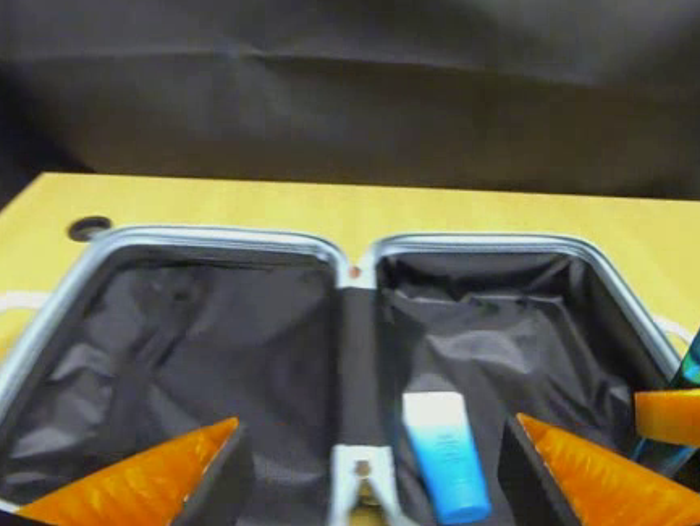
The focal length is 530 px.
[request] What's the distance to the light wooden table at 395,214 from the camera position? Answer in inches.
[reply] The camera is 24.2in from the light wooden table at 395,214.
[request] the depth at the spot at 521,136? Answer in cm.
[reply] Around 62.5cm.
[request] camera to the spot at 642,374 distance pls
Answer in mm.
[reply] Its depth is about 344mm.
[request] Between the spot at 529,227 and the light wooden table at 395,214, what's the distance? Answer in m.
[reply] Approximately 0.167m.
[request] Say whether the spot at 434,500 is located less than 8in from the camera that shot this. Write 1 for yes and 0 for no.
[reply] 0
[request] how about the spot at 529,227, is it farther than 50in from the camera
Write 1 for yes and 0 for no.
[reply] 0
